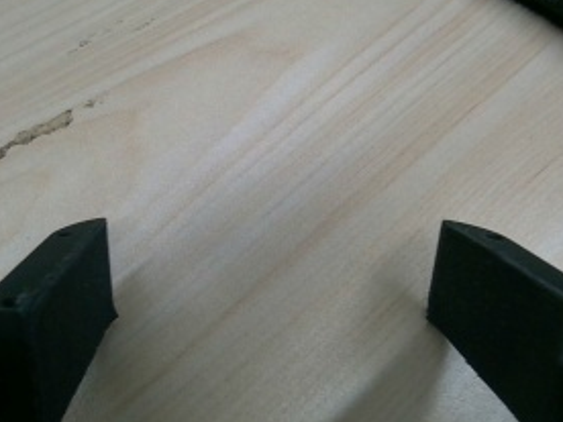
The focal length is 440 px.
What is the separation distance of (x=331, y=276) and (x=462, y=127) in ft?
0.20

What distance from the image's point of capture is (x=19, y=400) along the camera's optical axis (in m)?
0.06

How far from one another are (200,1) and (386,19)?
2.48 inches

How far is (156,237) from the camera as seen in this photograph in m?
0.11

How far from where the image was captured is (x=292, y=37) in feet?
0.48

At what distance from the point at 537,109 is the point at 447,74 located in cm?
2.8

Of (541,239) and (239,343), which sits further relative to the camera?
(541,239)

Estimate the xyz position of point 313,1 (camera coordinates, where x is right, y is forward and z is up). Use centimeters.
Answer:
(1.0, 15.4, 7.2)

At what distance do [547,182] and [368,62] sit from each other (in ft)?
0.20

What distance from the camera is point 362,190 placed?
12.3 cm

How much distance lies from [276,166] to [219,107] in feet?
0.09

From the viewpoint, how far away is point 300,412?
0.10 m

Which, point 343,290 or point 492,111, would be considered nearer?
point 343,290

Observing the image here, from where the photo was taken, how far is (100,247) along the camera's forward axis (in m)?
0.08

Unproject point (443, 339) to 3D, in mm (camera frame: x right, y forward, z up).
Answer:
(37, 106, -30)

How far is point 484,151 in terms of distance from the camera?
132 millimetres

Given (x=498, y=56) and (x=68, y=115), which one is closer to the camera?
(x=68, y=115)

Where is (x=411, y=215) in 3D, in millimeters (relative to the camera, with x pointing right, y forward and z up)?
(34, 121, -1)

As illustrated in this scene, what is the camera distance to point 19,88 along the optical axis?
12.6 centimetres

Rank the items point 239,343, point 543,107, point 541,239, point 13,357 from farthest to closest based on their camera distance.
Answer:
point 543,107 → point 541,239 → point 239,343 → point 13,357

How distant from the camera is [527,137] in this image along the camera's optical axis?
0.447 feet

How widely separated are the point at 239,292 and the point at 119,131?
5.8 cm

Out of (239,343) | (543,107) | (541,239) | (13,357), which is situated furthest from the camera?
(543,107)
